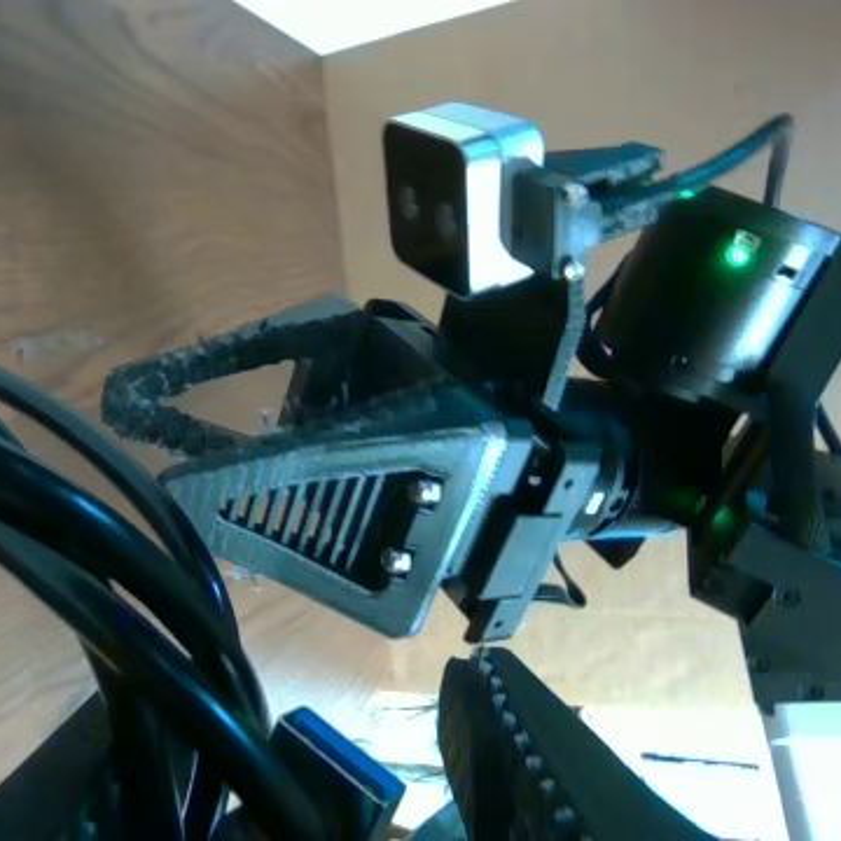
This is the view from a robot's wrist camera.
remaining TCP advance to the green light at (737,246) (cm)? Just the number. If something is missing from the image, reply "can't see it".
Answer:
15.8
